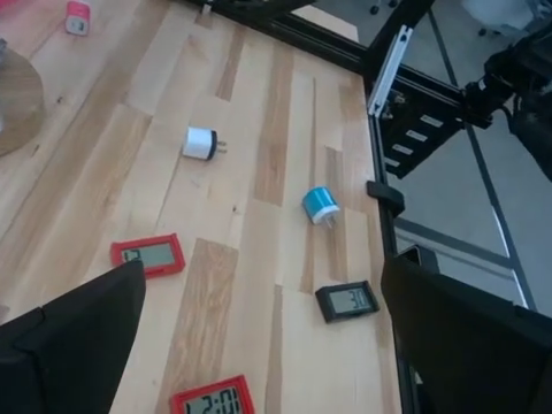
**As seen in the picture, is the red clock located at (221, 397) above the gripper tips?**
no

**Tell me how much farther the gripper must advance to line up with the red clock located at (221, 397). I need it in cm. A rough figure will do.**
about 14 cm

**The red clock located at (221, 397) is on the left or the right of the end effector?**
left

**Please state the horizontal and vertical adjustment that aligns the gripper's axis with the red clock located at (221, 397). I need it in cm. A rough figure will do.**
2 cm left, then 19 cm down

